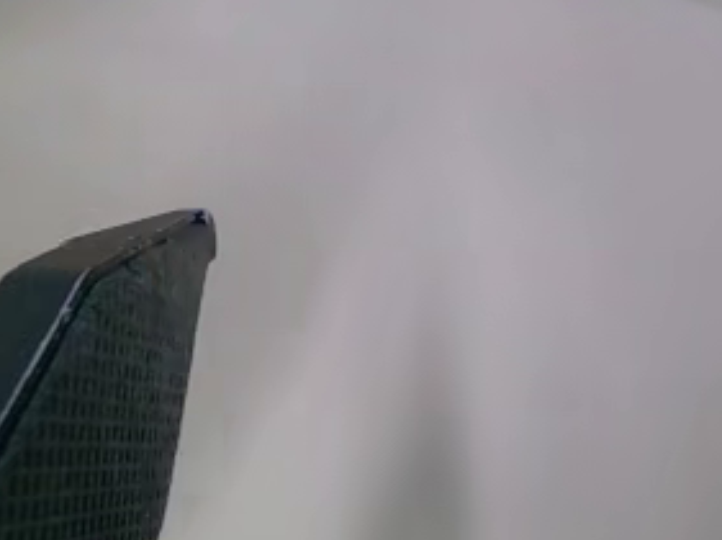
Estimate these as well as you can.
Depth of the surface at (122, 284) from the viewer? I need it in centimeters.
Approximately 7.9 cm.
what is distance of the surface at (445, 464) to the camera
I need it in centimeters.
Approximately 17.3 cm.
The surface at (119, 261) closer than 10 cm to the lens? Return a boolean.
True
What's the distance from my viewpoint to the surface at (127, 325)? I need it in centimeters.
Approximately 8.0 cm.
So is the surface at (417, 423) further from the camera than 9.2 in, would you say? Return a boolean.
False
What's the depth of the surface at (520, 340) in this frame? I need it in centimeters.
Approximately 19.0 cm.
